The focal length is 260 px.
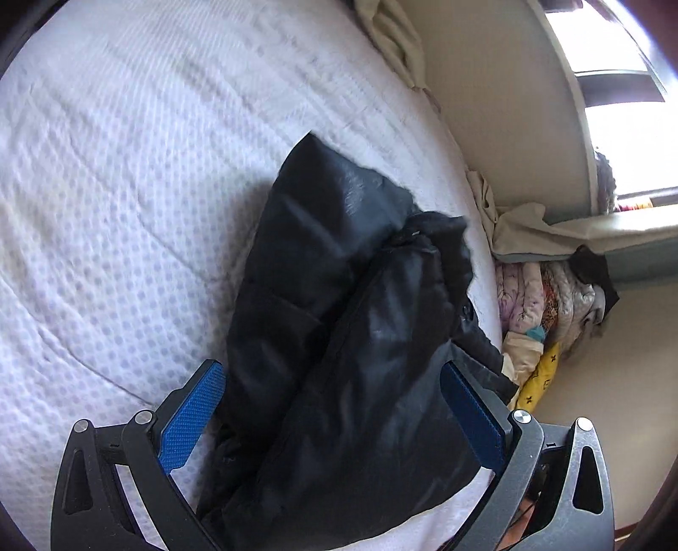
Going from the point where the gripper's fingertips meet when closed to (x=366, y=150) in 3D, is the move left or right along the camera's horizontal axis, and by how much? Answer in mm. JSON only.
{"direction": "right", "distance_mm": 44}

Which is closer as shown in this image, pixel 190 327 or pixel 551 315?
pixel 190 327

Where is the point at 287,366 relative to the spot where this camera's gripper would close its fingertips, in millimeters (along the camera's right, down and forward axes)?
(-21, 3, -11)

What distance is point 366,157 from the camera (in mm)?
286

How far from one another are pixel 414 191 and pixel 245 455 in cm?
39.0

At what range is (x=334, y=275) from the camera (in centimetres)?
13.0

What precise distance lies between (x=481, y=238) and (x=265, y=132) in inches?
29.68

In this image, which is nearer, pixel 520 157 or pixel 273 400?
pixel 273 400

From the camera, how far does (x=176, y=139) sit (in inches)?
4.90

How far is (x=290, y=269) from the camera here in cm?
12.5

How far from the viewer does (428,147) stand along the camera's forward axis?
46.5 cm

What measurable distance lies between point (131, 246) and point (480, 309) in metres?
0.667

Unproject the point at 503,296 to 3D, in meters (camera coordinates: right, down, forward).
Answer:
(0.621, 0.035, 0.790)

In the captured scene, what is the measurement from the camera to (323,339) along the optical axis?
127 mm

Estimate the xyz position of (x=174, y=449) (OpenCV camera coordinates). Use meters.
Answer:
(-0.049, 0.051, 0.059)

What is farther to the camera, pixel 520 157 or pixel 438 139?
pixel 520 157

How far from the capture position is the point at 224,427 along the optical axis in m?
0.121

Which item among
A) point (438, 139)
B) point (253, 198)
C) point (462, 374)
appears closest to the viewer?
point (462, 374)

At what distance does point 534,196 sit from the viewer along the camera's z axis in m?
0.749

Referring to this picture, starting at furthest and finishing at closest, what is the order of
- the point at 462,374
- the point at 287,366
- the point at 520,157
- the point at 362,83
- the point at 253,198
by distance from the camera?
the point at 520,157
the point at 362,83
the point at 253,198
the point at 287,366
the point at 462,374

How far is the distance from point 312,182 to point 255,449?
14.7cm

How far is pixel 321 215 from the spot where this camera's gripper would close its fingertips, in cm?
7.3

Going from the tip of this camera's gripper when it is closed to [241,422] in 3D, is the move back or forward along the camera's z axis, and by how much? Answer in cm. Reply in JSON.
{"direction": "back", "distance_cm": 2.0}

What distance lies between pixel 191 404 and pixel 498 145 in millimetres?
1010

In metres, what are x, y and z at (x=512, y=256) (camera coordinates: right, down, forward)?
(0.658, -0.112, 0.777)

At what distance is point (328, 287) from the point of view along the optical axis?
0.130m

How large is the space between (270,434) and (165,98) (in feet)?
0.722
